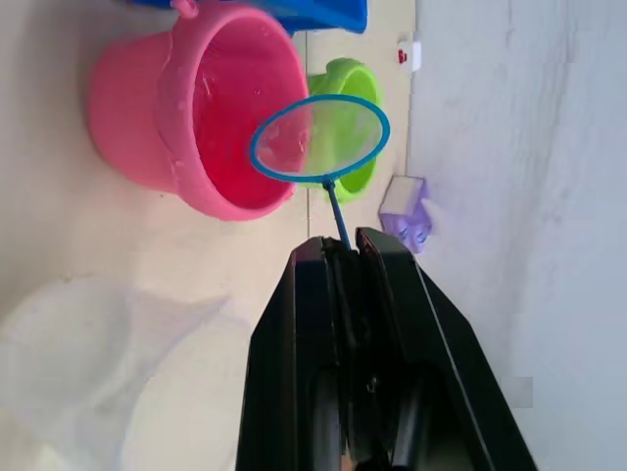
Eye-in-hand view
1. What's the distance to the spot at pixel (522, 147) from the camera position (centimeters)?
around 66.9 centimeters
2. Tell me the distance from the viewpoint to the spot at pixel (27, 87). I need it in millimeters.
around 196 millimeters
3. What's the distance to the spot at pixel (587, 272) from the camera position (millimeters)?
around 682 millimeters
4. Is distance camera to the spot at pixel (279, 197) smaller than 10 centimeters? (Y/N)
N
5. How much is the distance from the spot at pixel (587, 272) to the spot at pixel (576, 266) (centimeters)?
around 2.0 centimeters
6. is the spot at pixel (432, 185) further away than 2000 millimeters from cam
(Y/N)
N
